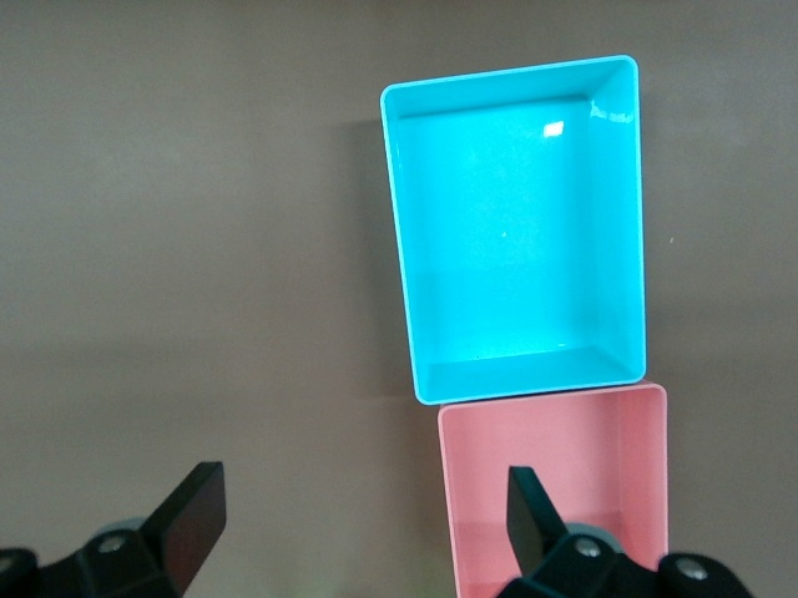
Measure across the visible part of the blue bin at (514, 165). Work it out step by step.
Physical span ≈ 32.3 cm
Edges: (507, 70), (542, 391)
Span in pixels = sqrt((542 - 507)^2 + (391 - 70)^2) = 323 px
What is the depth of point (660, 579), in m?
0.097
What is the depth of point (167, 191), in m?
0.575
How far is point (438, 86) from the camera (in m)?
0.463
